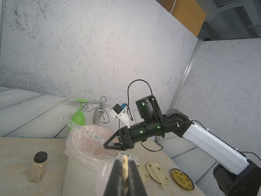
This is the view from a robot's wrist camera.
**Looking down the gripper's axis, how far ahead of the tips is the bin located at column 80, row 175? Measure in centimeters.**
15.4 centimeters

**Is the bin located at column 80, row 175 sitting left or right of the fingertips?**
left

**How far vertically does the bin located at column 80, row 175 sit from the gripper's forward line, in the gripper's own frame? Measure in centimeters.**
down: 26.6 centimeters

